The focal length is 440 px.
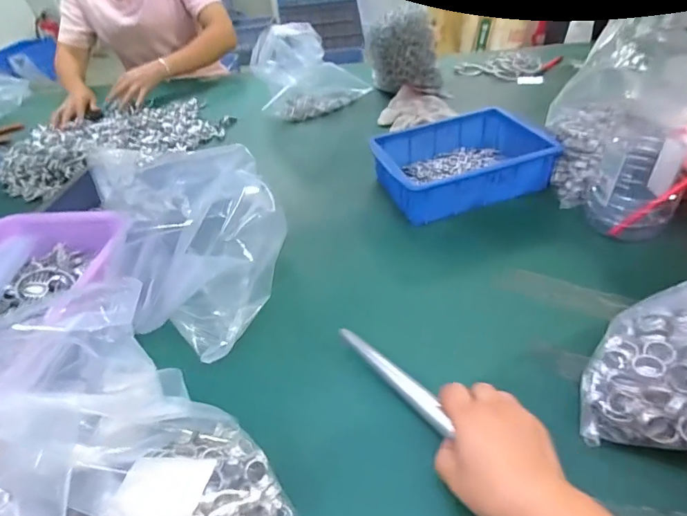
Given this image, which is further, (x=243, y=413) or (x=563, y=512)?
(x=243, y=413)

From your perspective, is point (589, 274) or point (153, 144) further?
point (153, 144)

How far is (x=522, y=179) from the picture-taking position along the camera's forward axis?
637 mm

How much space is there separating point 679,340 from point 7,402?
1.691 ft

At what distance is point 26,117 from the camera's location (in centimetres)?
120.3

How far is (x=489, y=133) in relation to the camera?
2.488 ft

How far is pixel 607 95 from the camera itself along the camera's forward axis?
2.126 ft

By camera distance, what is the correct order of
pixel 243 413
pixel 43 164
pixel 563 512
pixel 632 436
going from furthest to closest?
pixel 43 164 > pixel 243 413 > pixel 632 436 > pixel 563 512

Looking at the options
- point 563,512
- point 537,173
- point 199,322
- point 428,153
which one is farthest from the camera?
point 428,153

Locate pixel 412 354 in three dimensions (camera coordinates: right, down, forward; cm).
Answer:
(7.5, 10.4, 47.1)

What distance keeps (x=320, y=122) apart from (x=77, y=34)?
0.83 meters

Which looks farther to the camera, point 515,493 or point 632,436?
point 632,436

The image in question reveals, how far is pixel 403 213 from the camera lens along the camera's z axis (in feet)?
2.13

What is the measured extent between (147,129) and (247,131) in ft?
0.72

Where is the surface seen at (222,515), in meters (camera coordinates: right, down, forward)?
(-0.090, 0.192, 0.325)

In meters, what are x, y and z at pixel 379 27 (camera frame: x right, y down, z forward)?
(0.072, -0.466, 0.883)

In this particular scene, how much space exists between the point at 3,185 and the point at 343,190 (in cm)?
68.3

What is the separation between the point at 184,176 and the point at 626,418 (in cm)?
45.7

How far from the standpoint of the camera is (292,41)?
0.91 metres

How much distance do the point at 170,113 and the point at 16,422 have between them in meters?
0.87

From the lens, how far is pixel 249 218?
0.45 meters

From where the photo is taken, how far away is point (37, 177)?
846 millimetres

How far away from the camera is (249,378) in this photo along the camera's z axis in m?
0.46
